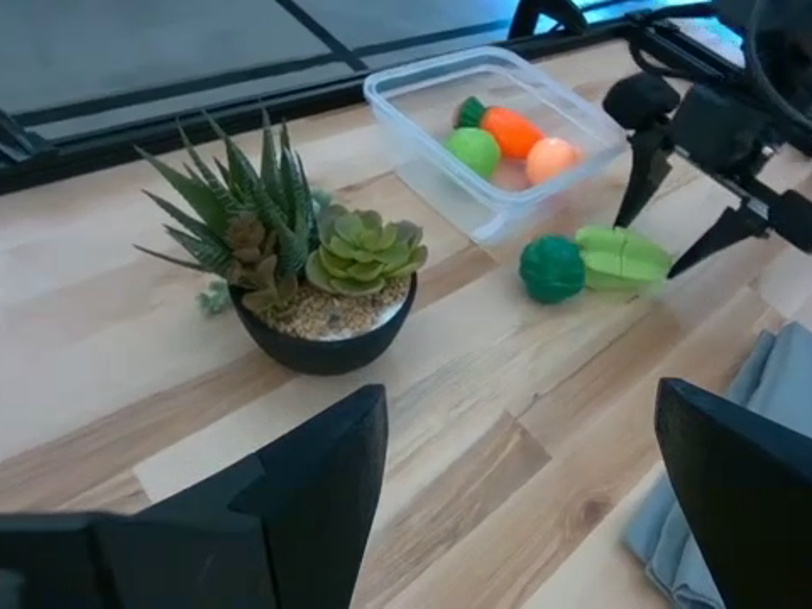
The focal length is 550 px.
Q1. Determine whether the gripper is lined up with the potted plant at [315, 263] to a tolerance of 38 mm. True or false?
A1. False

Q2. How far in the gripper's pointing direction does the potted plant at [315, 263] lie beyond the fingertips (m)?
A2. ~0.179 m

